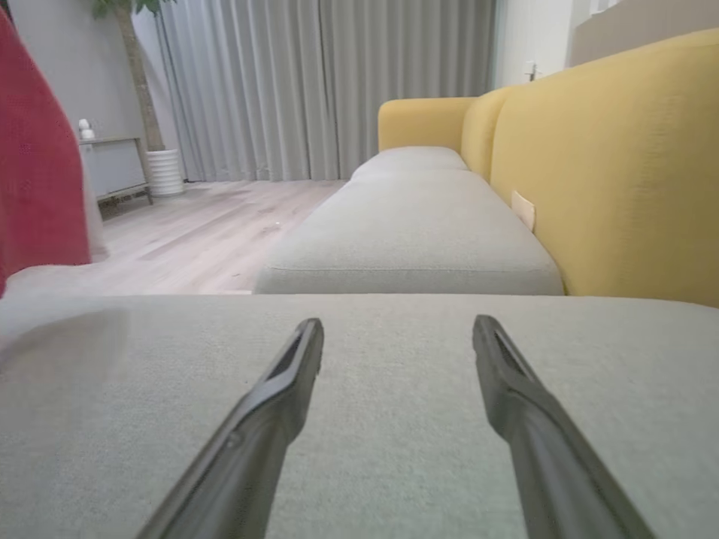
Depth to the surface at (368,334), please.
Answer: It's roughly 34 cm from the lens.
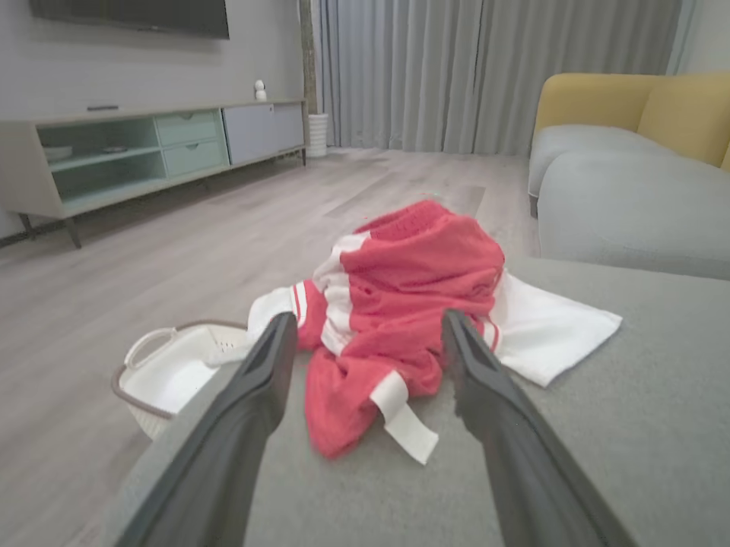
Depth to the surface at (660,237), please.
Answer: It's roughly 64 cm from the lens.
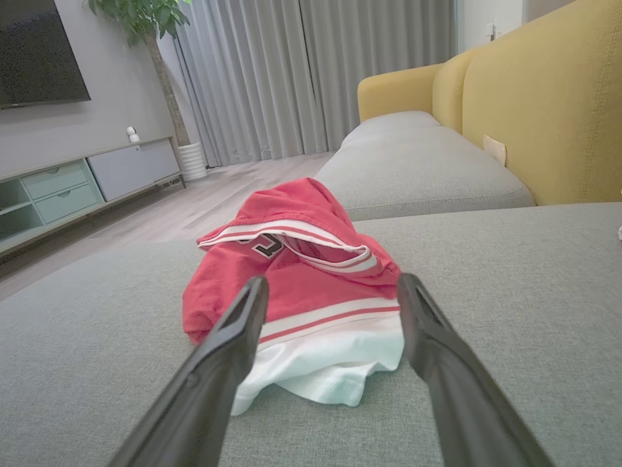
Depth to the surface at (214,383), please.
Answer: It's roughly 7 cm from the lens.
